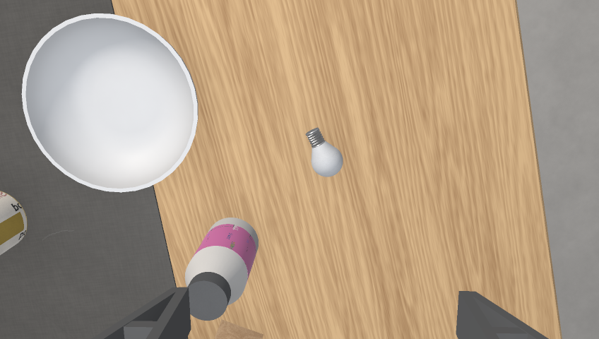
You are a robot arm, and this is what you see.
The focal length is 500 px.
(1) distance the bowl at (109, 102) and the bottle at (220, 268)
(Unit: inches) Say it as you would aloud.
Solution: Six inches
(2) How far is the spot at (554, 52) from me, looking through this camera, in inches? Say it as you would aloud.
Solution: Forty inches
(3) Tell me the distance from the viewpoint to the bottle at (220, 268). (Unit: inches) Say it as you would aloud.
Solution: Fourteen inches
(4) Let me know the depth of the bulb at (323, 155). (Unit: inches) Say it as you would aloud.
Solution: Fifteen inches
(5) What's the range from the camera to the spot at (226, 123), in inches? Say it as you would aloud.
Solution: Sixteen inches
